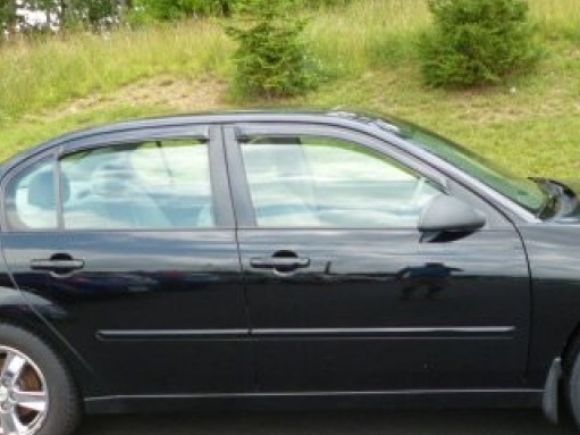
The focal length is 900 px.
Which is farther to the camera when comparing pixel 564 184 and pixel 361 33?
pixel 361 33

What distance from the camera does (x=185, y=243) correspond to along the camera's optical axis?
3993 mm

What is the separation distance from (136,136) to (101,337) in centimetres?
95

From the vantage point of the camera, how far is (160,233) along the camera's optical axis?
4.04 metres

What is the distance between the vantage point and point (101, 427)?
15.1 feet

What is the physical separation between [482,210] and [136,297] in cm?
155

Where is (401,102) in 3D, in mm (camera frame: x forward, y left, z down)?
(11733, -1449, -1489)

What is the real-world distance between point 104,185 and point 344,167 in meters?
1.11

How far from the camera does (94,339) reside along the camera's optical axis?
4054 mm

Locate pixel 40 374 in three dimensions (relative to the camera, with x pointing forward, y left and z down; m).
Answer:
(4.13, 1.13, 0.71)

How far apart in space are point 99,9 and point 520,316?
110 feet

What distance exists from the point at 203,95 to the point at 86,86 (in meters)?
2.12

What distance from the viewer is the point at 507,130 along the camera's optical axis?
10.4m

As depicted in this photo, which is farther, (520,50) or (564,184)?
(520,50)

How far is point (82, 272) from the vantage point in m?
4.03

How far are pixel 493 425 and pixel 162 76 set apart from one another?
1047cm

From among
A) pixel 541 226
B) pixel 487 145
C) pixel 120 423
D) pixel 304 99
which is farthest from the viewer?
pixel 304 99

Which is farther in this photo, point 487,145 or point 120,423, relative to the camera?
point 487,145

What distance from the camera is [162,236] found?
4.03m

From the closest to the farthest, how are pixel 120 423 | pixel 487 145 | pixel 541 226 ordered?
pixel 541 226 < pixel 120 423 < pixel 487 145

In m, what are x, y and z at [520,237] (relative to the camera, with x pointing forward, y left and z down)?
(3.79, -0.98, 0.09)

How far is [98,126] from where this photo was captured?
443 cm

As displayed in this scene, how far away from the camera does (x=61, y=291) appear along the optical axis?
13.3 ft
